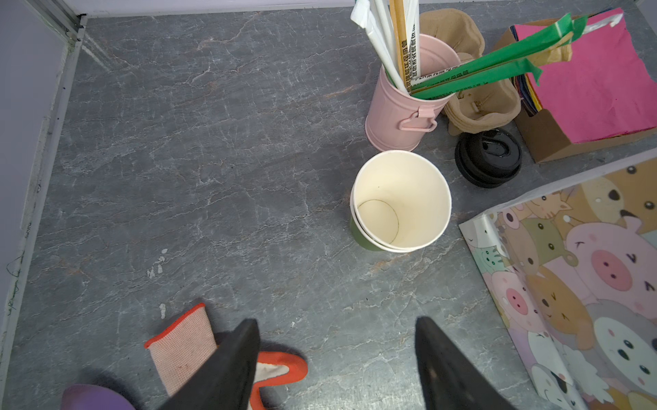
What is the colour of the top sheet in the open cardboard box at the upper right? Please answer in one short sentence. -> The top sheet is bright pink.
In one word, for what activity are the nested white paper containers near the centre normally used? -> Drinking.
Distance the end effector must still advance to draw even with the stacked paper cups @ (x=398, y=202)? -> About 19.7 cm, forward only.
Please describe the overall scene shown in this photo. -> The photo shows a dark grey surface viewed from above, with two nested white paper cups near the middle and a small bucket of wrapped sticks behind them. Black lids, an open cardboard box and a box printed with cartoon animals are on the right. A small cloth and an orange-edged item lie near the bottom, where two dark gripper fingers are also visible.
